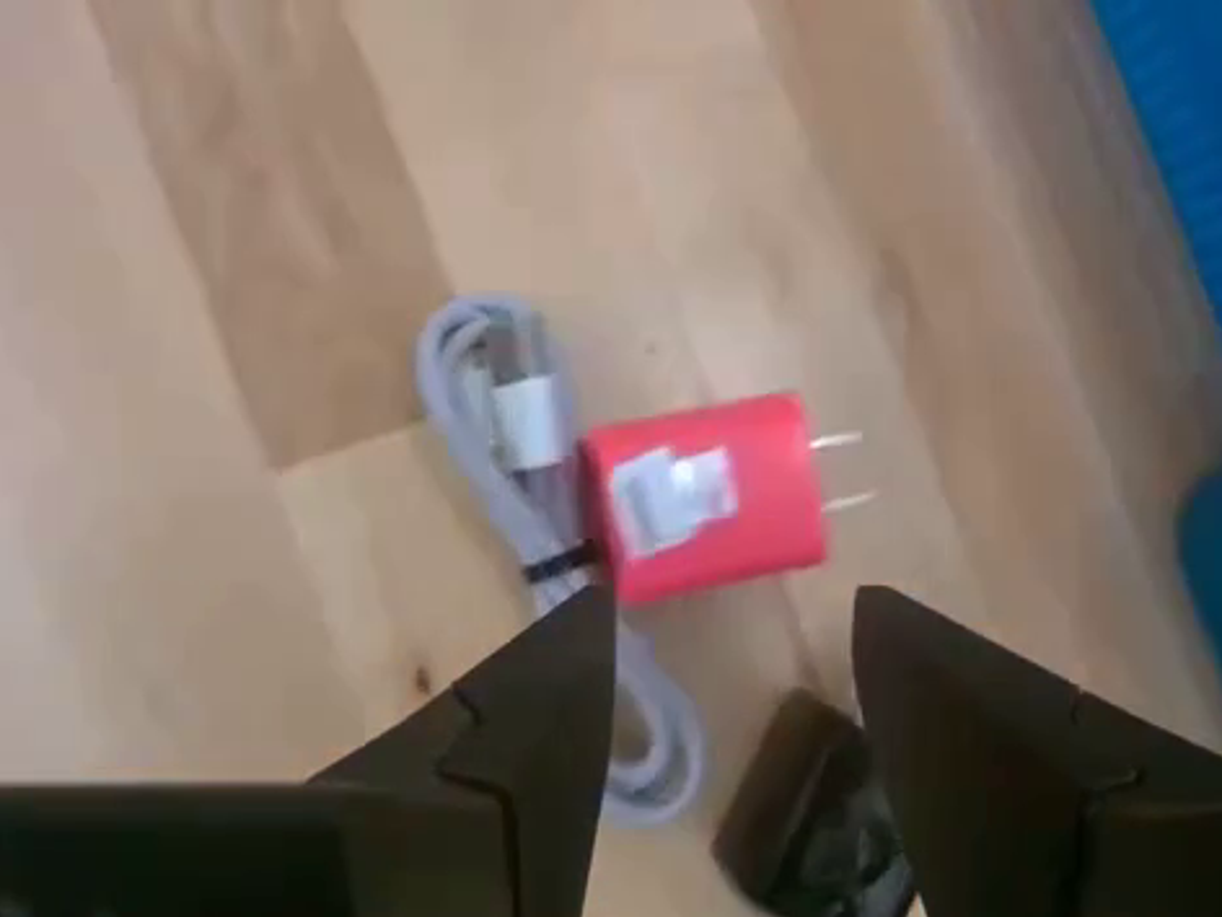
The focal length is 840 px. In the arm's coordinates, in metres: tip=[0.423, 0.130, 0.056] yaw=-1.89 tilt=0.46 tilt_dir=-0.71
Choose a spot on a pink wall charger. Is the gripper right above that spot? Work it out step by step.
Pink wall charger: at (708, 496)
Going straight down, the gripper lands at: (678, 593)
Gap right in the image ≈ 0.005 m
Gap up in the image ≈ 0.016 m
Image right, in the arm's axes = (cos(yaw), sin(yaw)) = (cos(-1.89), sin(-1.89)) = (-0.314, -0.949)
Image up, in the arm's axes = (-sin(yaw), cos(yaw)) = (0.949, -0.314)
Move = gap right × image right + gap up × image up = 0.005 × (-0.314, -0.949) + 0.016 × (0.949, -0.314) = (0.014, -0.010) m
Goal = tip + move = (0.423, 0.130) + (0.014, -0.010) = (0.437, 0.120) m
Length of the move = √(0.014² + (-0.010)²) = 0.017 m
Lined up (within 0.02 m)? 0.017 < 0.02, so yes
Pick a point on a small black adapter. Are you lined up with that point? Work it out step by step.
Small black adapter: at (806, 783)
Going straight down, the gripper lands at: (678, 593)
Gap right in the image ≈ 0.029 m
Gap up in the image ≈ -0.039 m
Image right, in the arm's axes = (cos(yaw), sin(yaw)) = (cos(-1.89), sin(-1.89)) = (-0.314, -0.949)
Image up, in the arm's axes = (-sin(yaw), cos(yaw)) = (0.949, -0.314)
Move = gap right × image right + gap up × image up = 0.029 × (-0.314, -0.949) + (-0.039) × (0.949, -0.314) = (-0.046, -0.015) m
Goal = tip + move = (0.423, 0.130) + (-0.046, -0.015) = (0.377, 0.115) m
Length of the move = √((-0.046)² + (-0.015)²) = 0.048 m
Lined up (within 0.02 m)? 0.048 ≥ 0.02, so no
